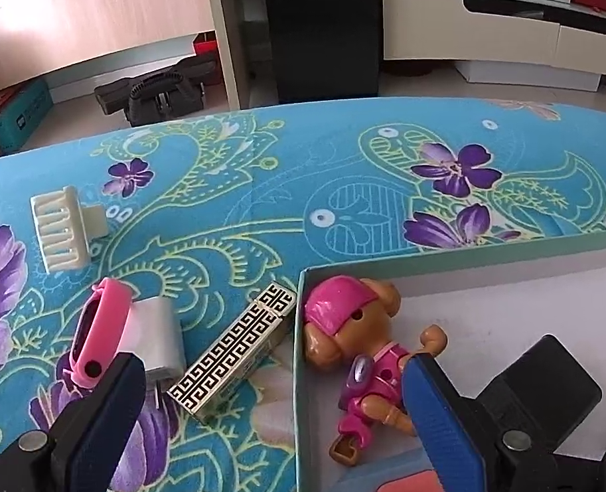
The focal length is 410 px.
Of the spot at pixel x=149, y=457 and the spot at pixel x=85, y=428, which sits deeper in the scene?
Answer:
The spot at pixel x=149, y=457.
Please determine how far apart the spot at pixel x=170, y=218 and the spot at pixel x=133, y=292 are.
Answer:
Straight line: 0.059 m.
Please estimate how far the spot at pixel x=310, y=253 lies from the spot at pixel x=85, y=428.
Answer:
It comes to 0.177 m.
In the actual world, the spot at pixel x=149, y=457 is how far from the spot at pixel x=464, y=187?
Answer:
Straight line: 0.251 m.
